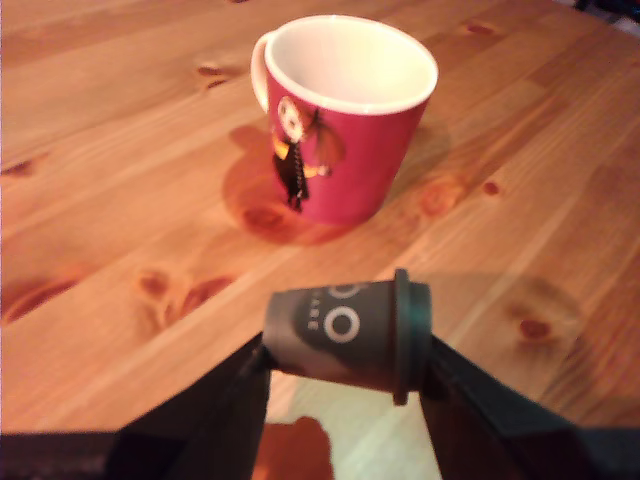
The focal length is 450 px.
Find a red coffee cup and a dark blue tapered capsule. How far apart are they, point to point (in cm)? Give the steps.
Red coffee cup: at (362, 150), depth ≈ 20.8 cm
Dark blue tapered capsule: at (341, 335), depth ≈ 10.6 cm
Difference across the image ≈ 6.6 cm
Depth difference = 20.8 - 10.6 = 10.2 cm
Straight-line distance = √(difference across the image² + depth difference²) = √(6.6² + 10.2²) = 12.1 cm
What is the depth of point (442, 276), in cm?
24.4
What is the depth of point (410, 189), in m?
0.284
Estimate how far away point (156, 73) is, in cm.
32.7
